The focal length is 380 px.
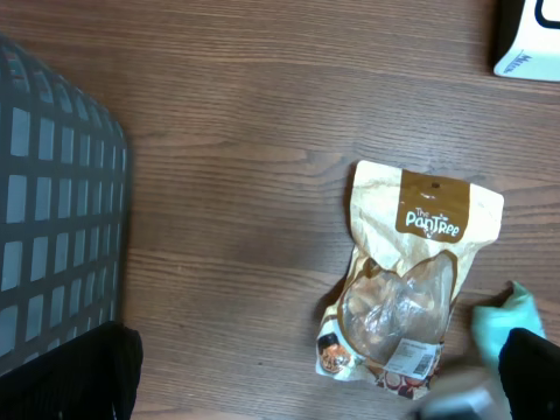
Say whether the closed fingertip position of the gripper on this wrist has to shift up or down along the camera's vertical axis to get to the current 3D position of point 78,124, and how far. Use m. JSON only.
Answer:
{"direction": "up", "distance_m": 0.093}

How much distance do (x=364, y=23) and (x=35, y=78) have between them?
29.9 centimetres

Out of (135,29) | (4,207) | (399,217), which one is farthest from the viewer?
(135,29)

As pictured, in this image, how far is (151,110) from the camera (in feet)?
1.33

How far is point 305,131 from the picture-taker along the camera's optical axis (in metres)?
0.39

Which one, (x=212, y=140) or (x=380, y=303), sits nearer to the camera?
(x=380, y=303)

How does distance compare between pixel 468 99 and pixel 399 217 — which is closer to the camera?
pixel 399 217

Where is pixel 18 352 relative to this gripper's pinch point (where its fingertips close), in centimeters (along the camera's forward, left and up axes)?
(13.8, 15.9, -4.9)

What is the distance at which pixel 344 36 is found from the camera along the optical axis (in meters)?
0.39

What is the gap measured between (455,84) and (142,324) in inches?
16.23

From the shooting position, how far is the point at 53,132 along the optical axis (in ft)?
0.81

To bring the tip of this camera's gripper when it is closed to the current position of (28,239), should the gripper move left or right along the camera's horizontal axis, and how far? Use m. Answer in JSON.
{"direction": "left", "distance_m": 0.152}

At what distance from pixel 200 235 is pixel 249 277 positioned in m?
0.07

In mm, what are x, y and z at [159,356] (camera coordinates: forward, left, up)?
(410, 126, -154)

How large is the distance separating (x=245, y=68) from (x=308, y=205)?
0.16m

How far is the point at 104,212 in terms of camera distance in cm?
33.0

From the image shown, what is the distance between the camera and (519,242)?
37.5cm

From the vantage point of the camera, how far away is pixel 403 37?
38.1 centimetres

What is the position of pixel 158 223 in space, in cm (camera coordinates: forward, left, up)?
(40.7, 12.5, -1.4)

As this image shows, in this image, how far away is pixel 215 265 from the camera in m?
0.40

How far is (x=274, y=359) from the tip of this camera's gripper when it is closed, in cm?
33.0

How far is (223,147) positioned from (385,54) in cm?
19.4

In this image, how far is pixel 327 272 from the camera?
0.39 meters

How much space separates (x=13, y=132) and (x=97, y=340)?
17.2 cm

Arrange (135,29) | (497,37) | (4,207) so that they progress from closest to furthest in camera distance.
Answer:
(4,207)
(497,37)
(135,29)

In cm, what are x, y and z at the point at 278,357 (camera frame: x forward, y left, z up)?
(40.0, 0.1, -15.5)

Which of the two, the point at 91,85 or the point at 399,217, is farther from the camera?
the point at 91,85
